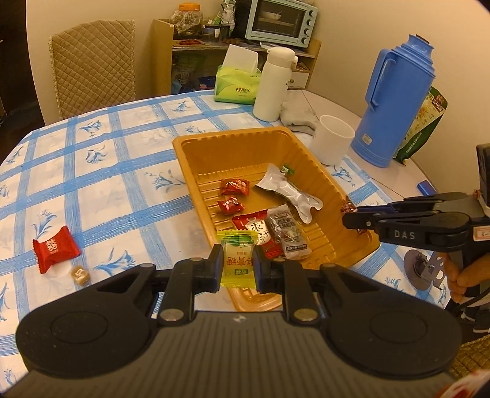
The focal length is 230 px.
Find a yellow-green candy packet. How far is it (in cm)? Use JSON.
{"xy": [238, 260], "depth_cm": 14.2}
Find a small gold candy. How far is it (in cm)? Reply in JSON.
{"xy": [80, 275], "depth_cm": 22.1}
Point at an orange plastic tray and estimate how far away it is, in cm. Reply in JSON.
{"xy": [196, 159], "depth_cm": 36.2}
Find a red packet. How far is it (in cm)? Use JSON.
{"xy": [55, 252], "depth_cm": 21.8}
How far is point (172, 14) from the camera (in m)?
0.945
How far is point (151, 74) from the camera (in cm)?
116.1
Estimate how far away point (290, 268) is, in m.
0.092
